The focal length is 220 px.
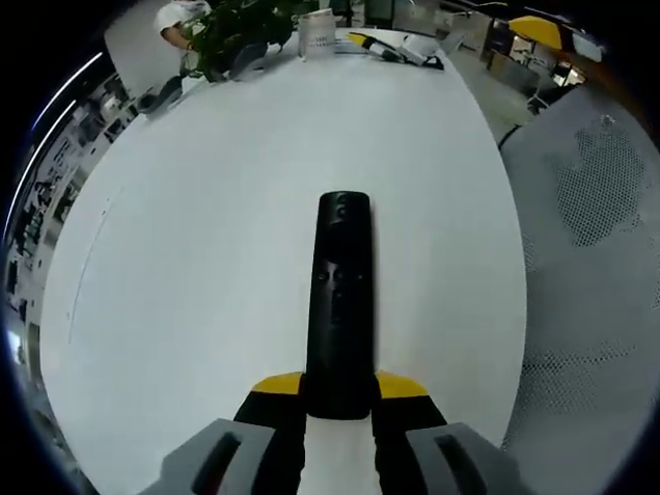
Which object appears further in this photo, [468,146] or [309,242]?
[468,146]

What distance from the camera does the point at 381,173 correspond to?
18.1cm

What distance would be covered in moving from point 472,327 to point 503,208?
0.404 ft

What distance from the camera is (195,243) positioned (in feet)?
0.547

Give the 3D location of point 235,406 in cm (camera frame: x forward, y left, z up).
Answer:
(10.8, 6.6, -10.3)

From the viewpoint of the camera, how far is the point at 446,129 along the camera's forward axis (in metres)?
0.214

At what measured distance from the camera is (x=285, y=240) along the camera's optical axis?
0.520 feet

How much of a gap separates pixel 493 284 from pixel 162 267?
281 millimetres

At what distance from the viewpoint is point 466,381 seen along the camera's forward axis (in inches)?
4.03

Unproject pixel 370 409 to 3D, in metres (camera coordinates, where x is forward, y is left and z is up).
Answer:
(0.090, -0.021, -0.084)

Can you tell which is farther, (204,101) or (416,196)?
(204,101)

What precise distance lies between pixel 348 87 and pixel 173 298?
352 millimetres

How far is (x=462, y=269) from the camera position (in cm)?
13.7

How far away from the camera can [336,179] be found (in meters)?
0.181

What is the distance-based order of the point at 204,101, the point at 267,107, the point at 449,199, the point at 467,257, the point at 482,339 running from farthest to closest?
the point at 204,101 → the point at 267,107 → the point at 449,199 → the point at 467,257 → the point at 482,339

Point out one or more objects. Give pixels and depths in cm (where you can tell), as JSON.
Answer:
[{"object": "long black remote control", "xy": [340, 299], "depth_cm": 11.8}, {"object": "grey mesh chair", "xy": [600, 216]}, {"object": "white table", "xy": [195, 226], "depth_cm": 17.5}]

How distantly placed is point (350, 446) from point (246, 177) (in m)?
0.233

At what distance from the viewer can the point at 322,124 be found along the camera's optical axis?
0.224 m
